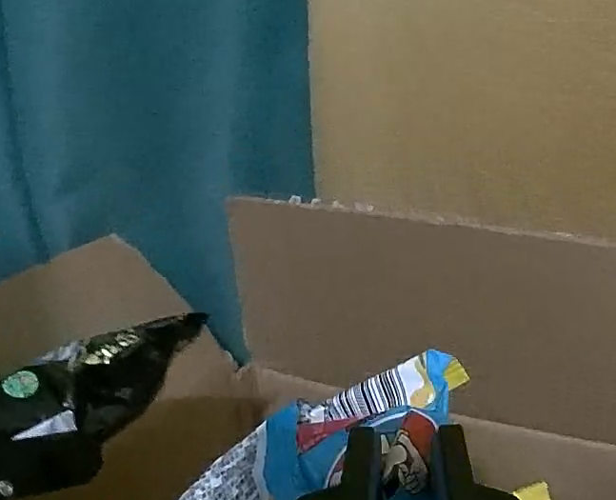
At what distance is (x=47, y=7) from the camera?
0.292m

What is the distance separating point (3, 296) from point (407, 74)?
0.752 ft

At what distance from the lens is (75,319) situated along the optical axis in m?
0.300

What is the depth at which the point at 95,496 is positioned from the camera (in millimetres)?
252

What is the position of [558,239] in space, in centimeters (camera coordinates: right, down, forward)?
(10.5, -0.5, 23.1)

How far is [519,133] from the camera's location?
0.747 ft

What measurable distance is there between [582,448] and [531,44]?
0.654 feet

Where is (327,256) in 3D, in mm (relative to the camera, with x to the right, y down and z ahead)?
(9, 3, 293)

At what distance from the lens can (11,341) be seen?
0.875 feet

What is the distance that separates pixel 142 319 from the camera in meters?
0.330

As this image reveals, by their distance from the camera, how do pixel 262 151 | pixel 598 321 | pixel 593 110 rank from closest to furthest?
1. pixel 593 110
2. pixel 598 321
3. pixel 262 151

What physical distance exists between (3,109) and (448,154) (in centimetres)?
31.6

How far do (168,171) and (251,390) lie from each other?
144 mm

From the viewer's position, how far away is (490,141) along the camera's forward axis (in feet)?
0.777

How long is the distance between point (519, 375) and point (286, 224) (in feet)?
0.455

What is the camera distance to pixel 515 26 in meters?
0.211

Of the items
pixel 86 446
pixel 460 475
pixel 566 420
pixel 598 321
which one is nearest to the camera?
pixel 460 475

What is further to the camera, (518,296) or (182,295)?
(182,295)

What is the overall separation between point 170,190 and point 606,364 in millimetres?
269

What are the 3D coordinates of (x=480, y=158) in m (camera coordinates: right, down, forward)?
(0.073, -0.040, 0.242)

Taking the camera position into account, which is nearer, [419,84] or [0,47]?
[419,84]

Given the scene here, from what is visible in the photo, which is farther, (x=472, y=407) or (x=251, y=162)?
(x=251, y=162)

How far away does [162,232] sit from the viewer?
36.8 centimetres
